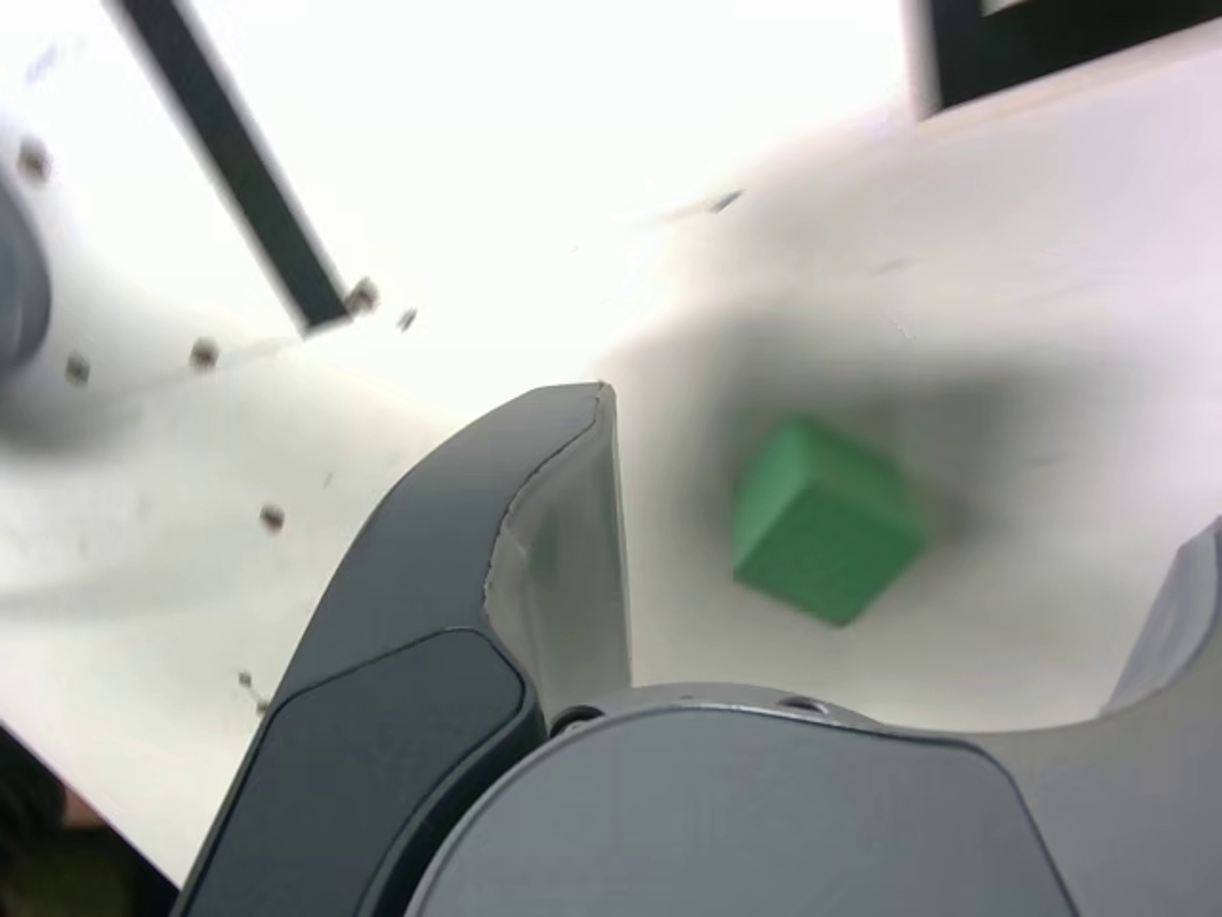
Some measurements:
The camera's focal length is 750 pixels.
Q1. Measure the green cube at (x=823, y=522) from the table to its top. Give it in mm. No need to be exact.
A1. 43 mm

